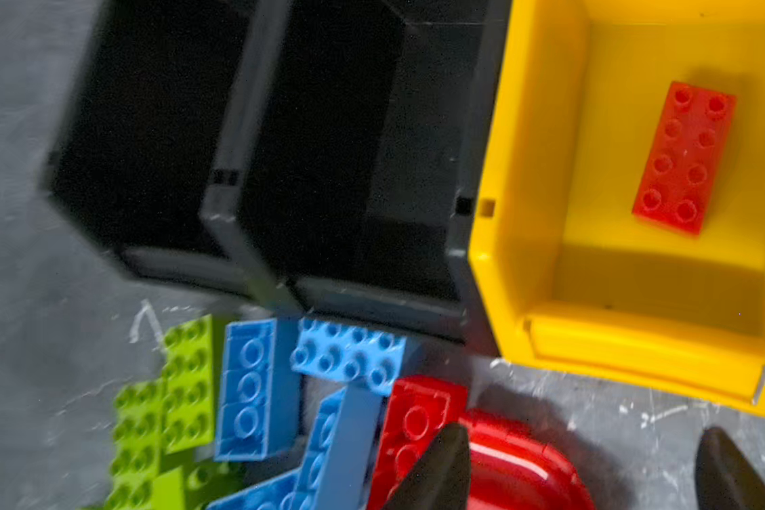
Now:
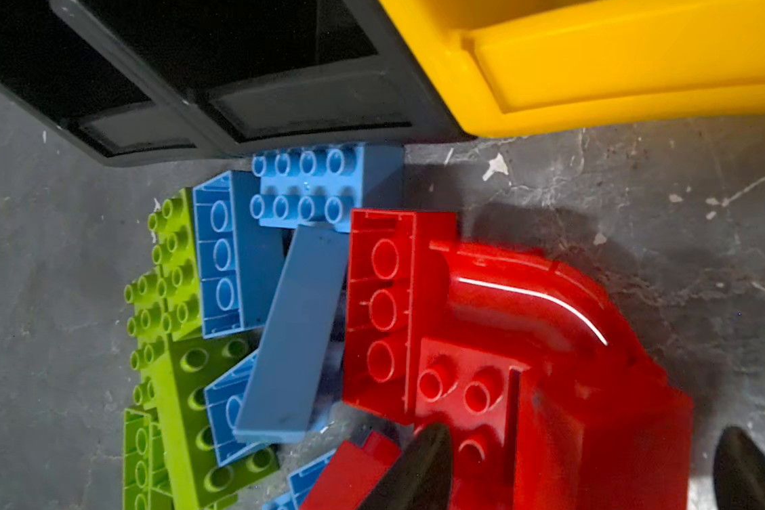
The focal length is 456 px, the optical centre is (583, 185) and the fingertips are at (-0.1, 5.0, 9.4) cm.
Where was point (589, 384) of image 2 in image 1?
out of view
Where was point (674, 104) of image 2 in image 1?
[634, 379]
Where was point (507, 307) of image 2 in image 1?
[503, 468]
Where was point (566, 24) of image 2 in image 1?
[584, 330]
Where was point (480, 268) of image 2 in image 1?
[492, 441]
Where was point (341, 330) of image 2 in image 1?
[370, 473]
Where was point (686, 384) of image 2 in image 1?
out of view
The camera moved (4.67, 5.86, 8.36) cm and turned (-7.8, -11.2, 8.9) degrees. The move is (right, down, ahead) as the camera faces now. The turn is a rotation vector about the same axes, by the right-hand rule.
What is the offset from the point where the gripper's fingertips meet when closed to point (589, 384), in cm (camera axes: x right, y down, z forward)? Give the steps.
Match in image 1: out of view, so can't triangulate
Estimated depth ≈ 10.7 cm
Right of the camera ≈ 0.1 cm
Down from the camera ≈ 4.4 cm
From the fingertips = (right, down, depth) - fingertips = (0.1, 4.4, 10.7) - (-0.1, 5.0, 9.4) = (0.2, -0.6, 1.3) cm
Between the fingers? maybe
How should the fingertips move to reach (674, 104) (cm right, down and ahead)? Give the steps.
Match in image 1: (634, 379)
Lens distortion: small, but non-square pixels can throw off triangulation
Estimated depth ≈ 10.0 cm
Right of the camera = (x - centre x) * depth / focal length = (674 - 583) * 10.0 / 456 = 2.0 cm
Down from the camera = (y - centre y) * depth / focal length = (104 - 185) * 10.0 / 456 = -1.8 cm
From the fingertips = (right, down, depth) - fingertips = (2.0, -1.8, 10.0) - (-0.1, 5.0, 9.4) = (2.1, -6.8, 0.6) cm
Between the fingers? no
